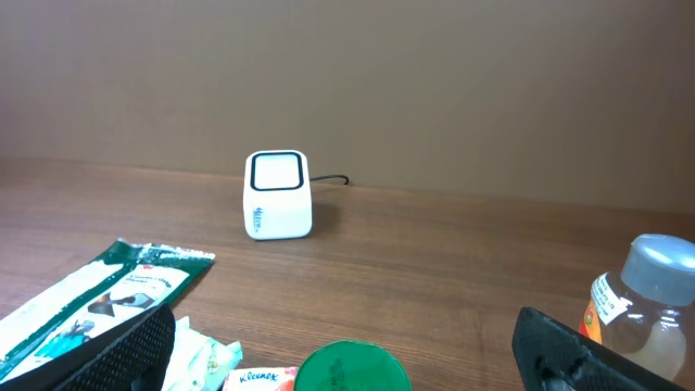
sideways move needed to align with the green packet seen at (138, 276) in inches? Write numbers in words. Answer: Left by nine inches.
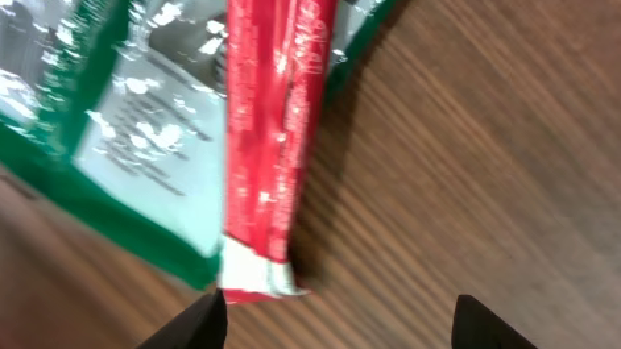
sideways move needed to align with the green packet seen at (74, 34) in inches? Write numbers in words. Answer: Left by three inches.
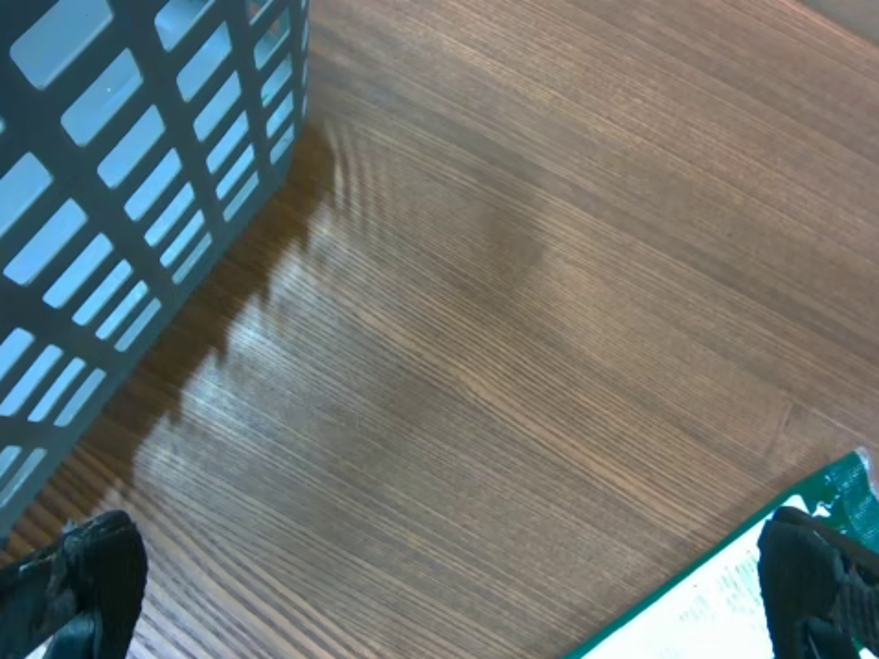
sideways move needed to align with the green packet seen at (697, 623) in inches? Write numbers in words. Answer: Right by five inches.
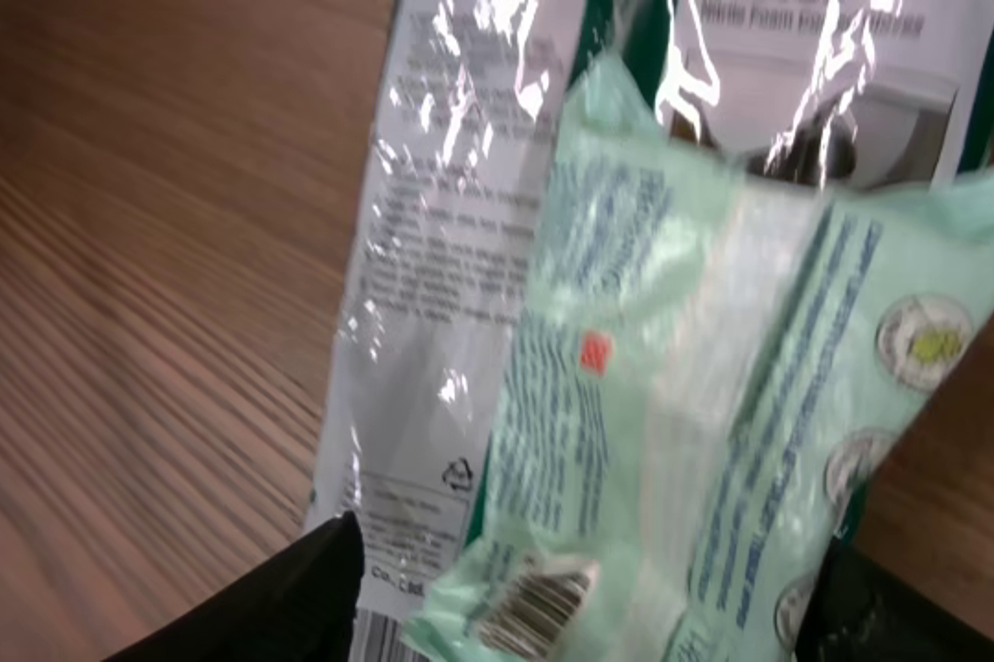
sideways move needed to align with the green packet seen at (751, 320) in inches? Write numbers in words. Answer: Right by one inch.
